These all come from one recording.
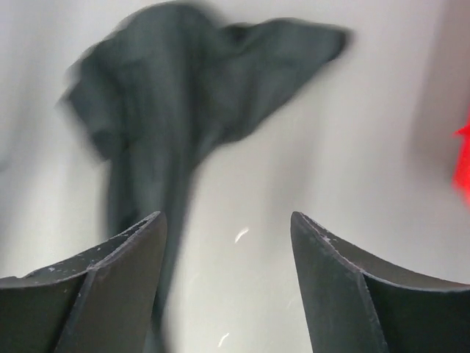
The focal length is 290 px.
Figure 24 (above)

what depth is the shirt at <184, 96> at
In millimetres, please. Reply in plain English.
Roughly 305 mm.
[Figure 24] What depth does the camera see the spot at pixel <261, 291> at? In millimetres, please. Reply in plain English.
That's 277 mm.
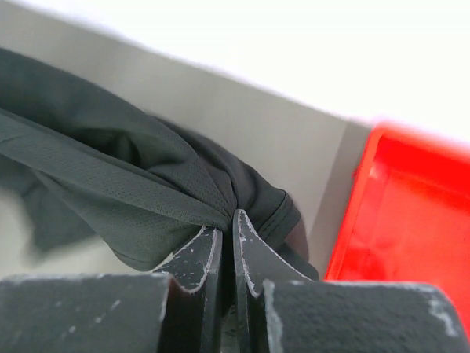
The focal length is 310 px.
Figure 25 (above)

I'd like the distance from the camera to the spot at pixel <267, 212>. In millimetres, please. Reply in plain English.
Somewhere near 161 mm.
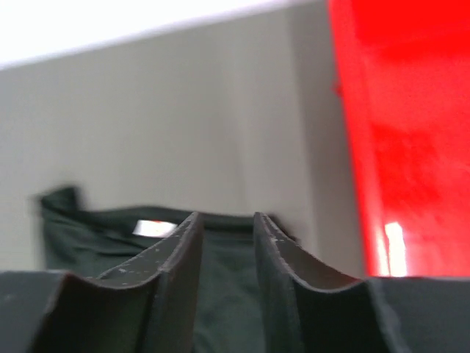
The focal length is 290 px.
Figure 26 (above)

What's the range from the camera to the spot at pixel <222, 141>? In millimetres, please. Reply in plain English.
Its depth is about 266 mm.
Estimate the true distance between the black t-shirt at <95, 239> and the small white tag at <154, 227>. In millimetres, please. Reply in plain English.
Roughly 63 mm.
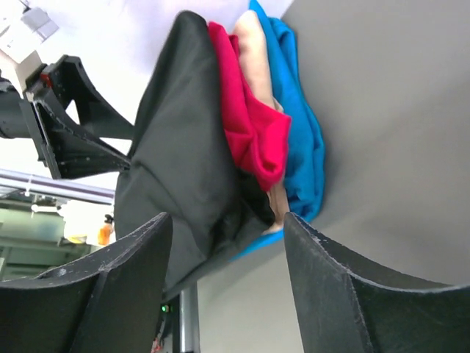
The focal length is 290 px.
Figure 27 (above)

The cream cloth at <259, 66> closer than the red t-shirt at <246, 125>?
Nope.
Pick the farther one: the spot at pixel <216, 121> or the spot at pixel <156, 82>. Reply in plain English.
My answer is the spot at pixel <156, 82>.
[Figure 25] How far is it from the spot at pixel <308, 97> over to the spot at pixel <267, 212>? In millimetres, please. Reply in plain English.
353 mm
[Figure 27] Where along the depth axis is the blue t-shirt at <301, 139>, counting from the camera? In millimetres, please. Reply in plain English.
209 mm, roughly.
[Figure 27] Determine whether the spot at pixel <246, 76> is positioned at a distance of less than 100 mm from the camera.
Nope.
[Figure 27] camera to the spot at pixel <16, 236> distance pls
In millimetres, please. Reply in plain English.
It's about 3081 mm away.
